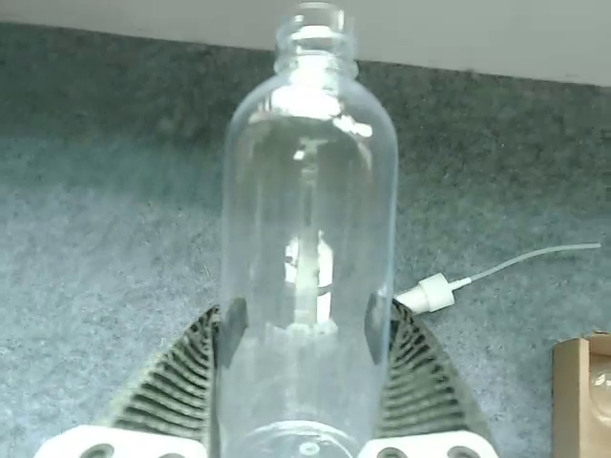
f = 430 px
Q1. Which is at less depth: the spot at (29, 68) or the uncapped bottle at (310, 191)?
A1. The uncapped bottle at (310, 191)

Q2. Which is at less depth: the spot at (133, 258) or the spot at (186, 62)?
A2. The spot at (133, 258)

Q3. depth of the spot at (577, 144)
A3. About 0.336 metres

